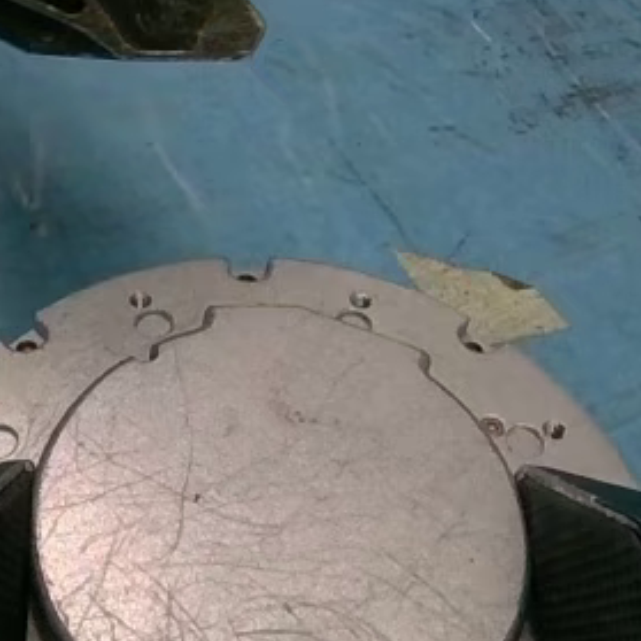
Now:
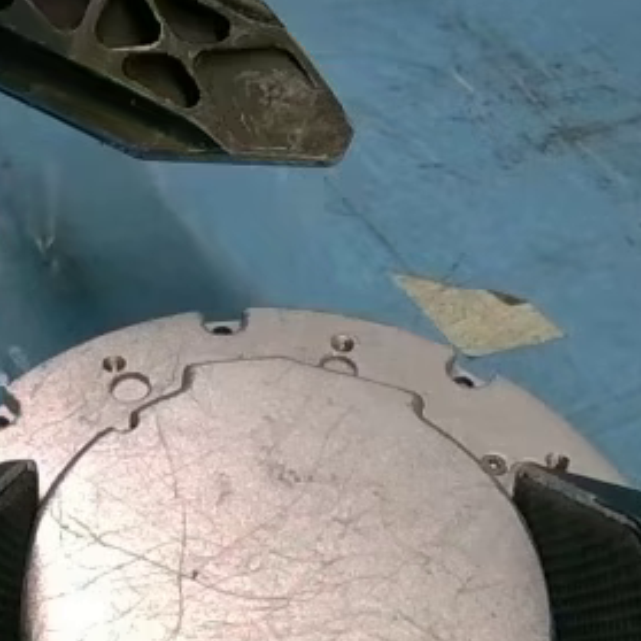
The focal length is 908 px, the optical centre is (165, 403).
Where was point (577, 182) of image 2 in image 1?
[593, 151]
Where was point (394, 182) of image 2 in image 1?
[402, 145]
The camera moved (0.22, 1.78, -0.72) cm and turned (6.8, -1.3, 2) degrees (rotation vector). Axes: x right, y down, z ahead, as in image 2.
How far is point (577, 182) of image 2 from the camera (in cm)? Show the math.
In image 1: (593, 151)
Lens distortion: small
With the camera's turn undone = (593, 151) rotated by (-6.8, 1.3, -2) degrees = (600, 247)
Disparity in y = 247 − 182 = 65 px
Pixels from centre = 247 − 403 = -156 px
Depth = (focal length × move down − pixels from centre × move ahead) / disparity = (908 × 1.78 − (-156) × (-0.72)) / 65 = (1616.24 − 112.32) / 65 = 1503.92 / 65 = 23.1 cm
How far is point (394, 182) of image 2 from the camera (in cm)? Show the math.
In image 1: (402, 145)
Lens distortion: small
With the camera's turn undone = (402, 145) rotated by (-6.8, 1.3, -2) degrees = (410, 249)
Disparity in y = 249 − 182 = 67 px
Pixels from centre = 249 − 403 = -154 px
Depth = (focal length × move down − pixels from centre × move ahead) / disparity = (908 × 1.78 − (-154) × (-0.72)) / 67 = (1616.24 − 110.88) / 67 = 1505.36 / 67 = 22.5 cm
